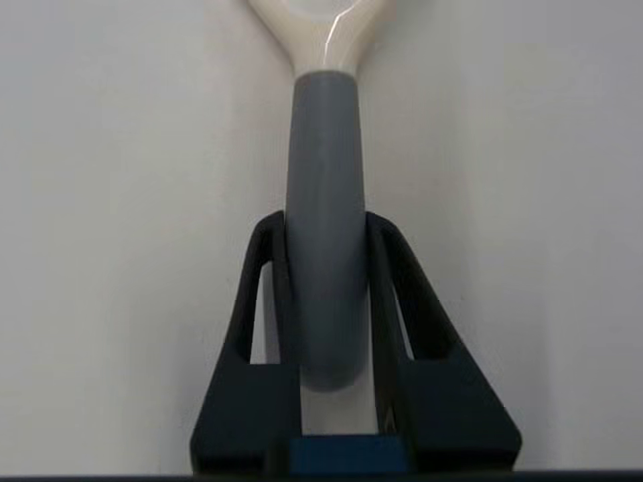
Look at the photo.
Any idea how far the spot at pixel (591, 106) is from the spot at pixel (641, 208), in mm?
Approx. 39mm.
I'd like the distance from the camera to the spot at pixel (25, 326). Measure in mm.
Approx. 141mm.
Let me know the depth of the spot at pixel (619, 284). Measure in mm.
Approx. 153mm.
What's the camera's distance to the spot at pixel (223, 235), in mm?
Approx. 147mm.
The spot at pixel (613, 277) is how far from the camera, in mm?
Approx. 153mm.
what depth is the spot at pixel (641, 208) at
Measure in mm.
Approx. 155mm.
